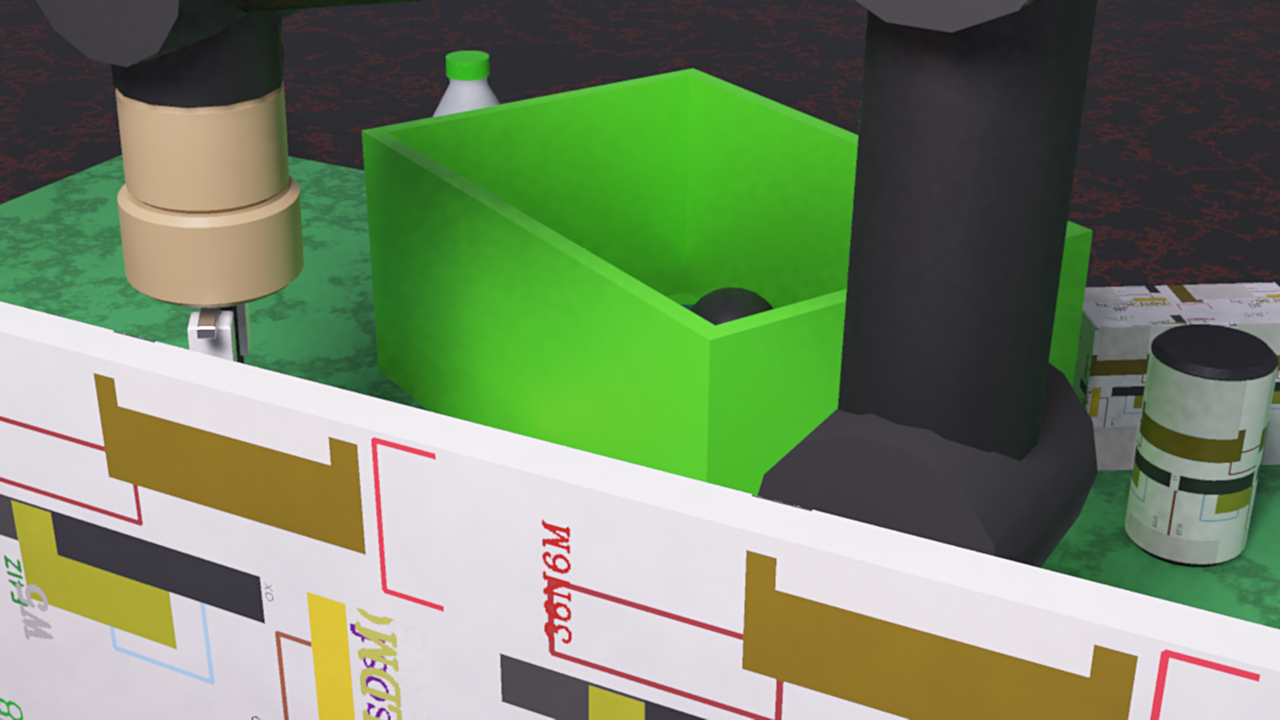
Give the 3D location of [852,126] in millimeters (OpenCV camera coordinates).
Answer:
(453, -498, 3673)

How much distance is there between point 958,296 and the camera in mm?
586

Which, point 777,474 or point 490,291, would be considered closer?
point 777,474

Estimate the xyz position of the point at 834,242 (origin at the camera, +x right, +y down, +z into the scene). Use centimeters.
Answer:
(12.7, -7.7, 112.5)

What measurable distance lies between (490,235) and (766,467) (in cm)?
22.6

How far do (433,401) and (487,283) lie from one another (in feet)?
0.447

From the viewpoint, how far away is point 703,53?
4185mm

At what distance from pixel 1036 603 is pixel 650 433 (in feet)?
1.368

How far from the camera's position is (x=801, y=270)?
1162 millimetres

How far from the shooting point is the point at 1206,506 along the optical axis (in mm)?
932

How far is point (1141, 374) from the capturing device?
3.358 feet

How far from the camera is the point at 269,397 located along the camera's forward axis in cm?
59.7

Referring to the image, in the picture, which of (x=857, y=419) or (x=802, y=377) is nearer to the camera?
(x=857, y=419)

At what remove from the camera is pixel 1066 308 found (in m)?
0.961

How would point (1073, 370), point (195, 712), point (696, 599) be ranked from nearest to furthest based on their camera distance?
1. point (696, 599)
2. point (195, 712)
3. point (1073, 370)

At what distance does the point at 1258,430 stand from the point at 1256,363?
0.039 metres

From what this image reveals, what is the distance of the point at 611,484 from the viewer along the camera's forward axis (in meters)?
0.544

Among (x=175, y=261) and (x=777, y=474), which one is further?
(x=175, y=261)

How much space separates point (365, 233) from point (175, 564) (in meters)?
0.775

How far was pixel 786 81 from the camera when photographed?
13.036 feet

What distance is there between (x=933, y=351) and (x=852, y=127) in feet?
10.265

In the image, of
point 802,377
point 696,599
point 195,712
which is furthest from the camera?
point 802,377

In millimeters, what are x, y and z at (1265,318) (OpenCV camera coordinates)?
(370, -25, 1019)
